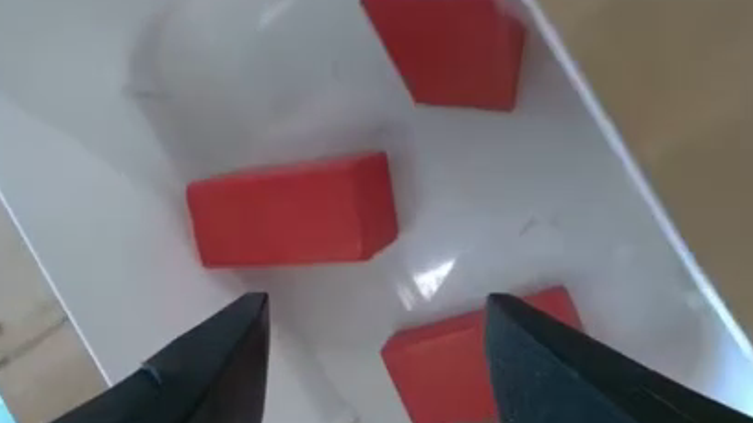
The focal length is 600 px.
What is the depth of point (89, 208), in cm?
18.0
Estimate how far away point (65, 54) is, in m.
0.194
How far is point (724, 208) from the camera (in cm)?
16.3
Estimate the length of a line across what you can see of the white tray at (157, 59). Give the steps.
Real span ≈ 15.9 cm
Edge pixels: (94, 358), (568, 60)
Span in the image = √((568 − 94)² + (358 − 60)²) = 560 px
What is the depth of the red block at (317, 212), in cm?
19.8
